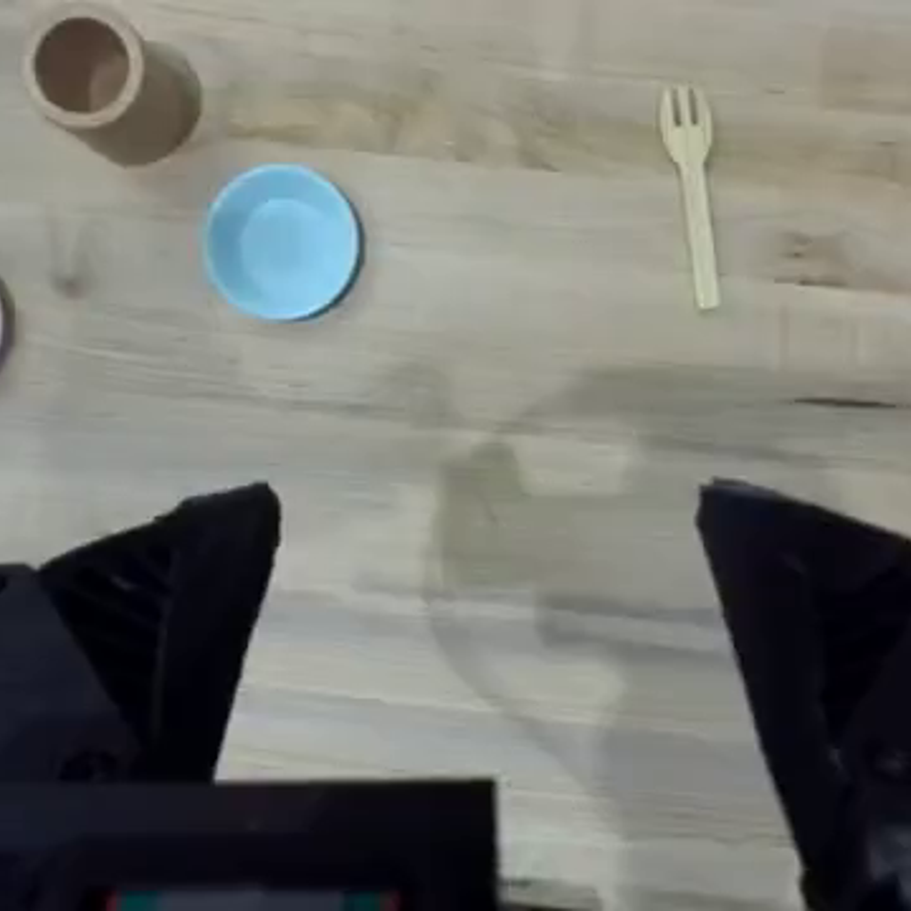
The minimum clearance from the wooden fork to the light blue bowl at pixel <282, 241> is 16.0cm.
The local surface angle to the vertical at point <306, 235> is 85°.
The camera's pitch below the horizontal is 87°.
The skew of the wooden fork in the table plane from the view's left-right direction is 87°.
